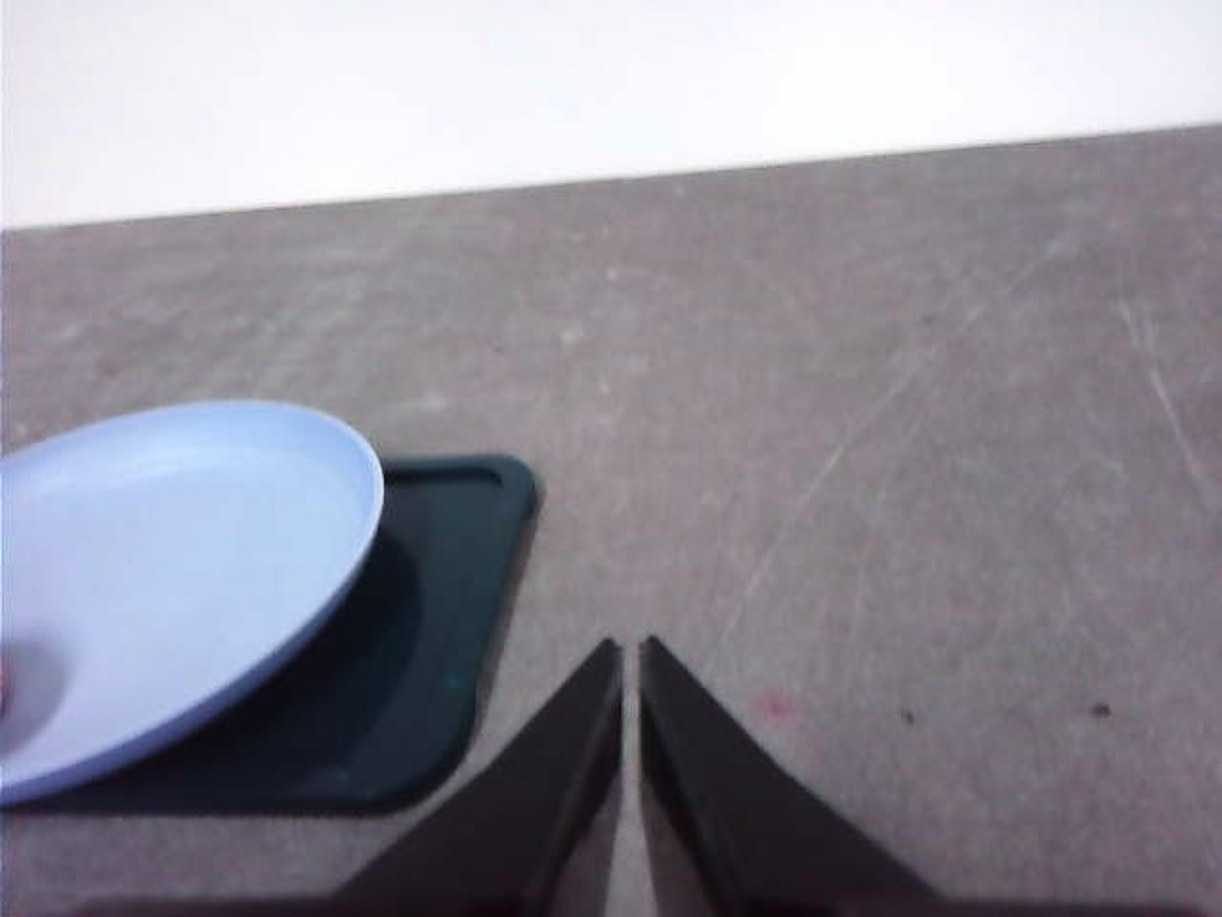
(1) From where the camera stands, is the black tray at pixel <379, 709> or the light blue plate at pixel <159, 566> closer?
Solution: The black tray is nearer the lens.
